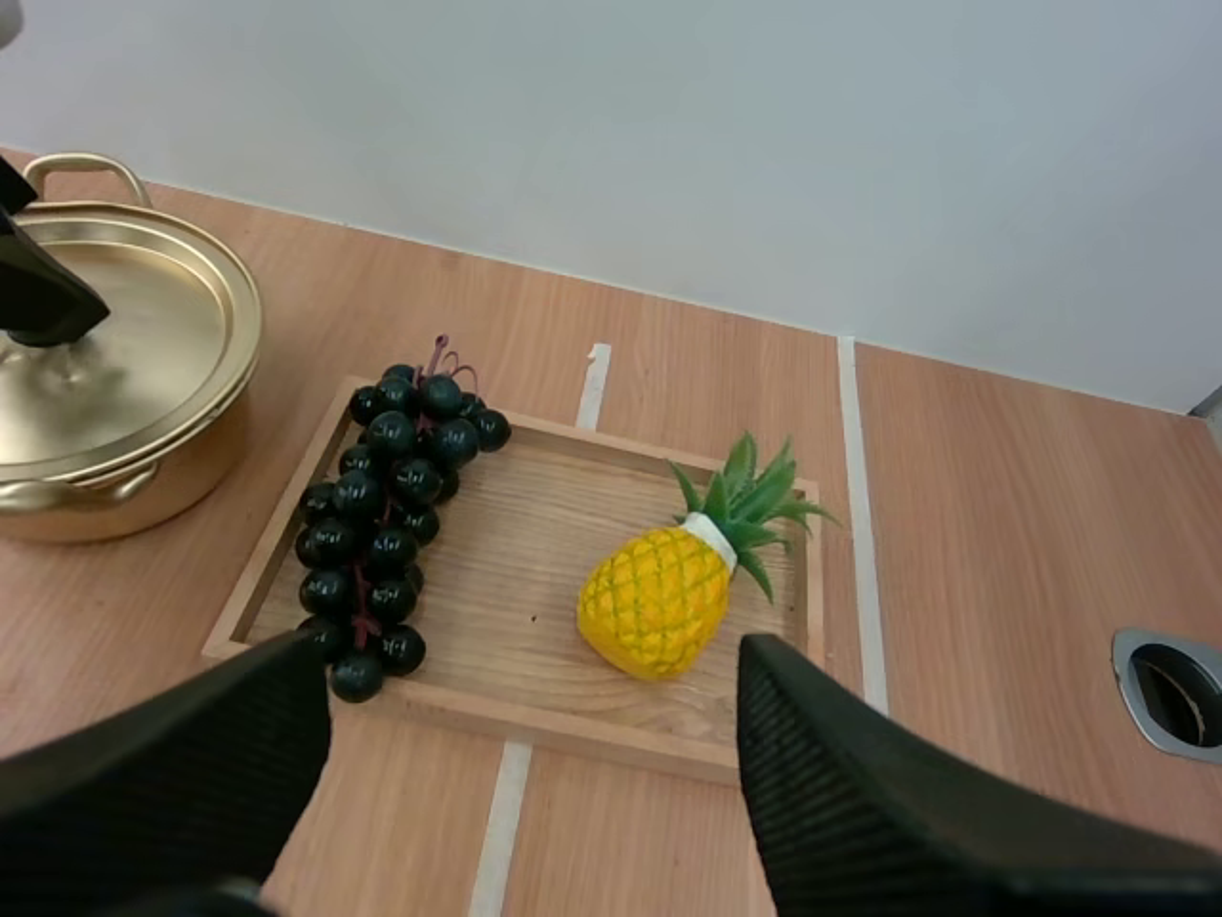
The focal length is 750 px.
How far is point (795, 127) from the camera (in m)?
0.408
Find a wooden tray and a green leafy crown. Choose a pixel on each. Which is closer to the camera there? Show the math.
Wooden tray: at (541, 507), depth ≈ 38.5 cm
Green leafy crown: at (739, 501), depth ≈ 34.1 cm
Comparison: 34.1 < 38.5
Closer: green leafy crown
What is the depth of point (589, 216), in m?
0.474
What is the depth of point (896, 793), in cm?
6.8
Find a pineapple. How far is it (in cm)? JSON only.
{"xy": [652, 606], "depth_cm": 29.9}
